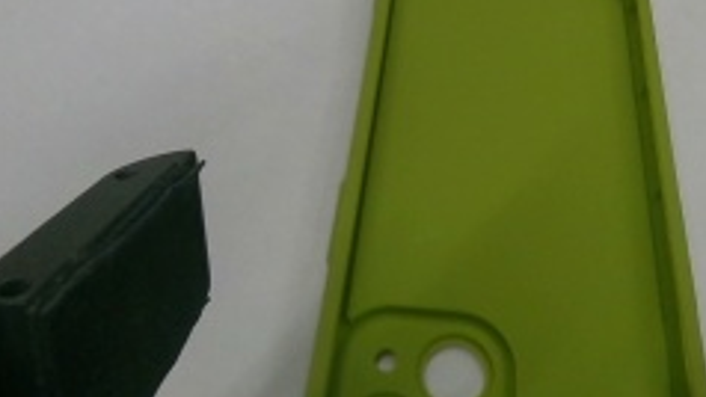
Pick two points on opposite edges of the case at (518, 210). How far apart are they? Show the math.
Real span ≈ 7.9 cm
Edge pixels: (336, 210), (680, 210)
Span in the image = 680 - 336 = 344 px
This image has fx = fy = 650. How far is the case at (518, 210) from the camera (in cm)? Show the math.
Depth = focal length × real span / span in the image = 650 × 7.9 / 344 = 14.9 cm
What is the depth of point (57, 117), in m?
0.162
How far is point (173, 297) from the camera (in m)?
0.081
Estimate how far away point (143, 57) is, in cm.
17.3
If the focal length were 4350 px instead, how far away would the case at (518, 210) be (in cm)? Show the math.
Depth = focal length × real span / span in the image = 4350 × 7.9 / 344 = 99.9 cm
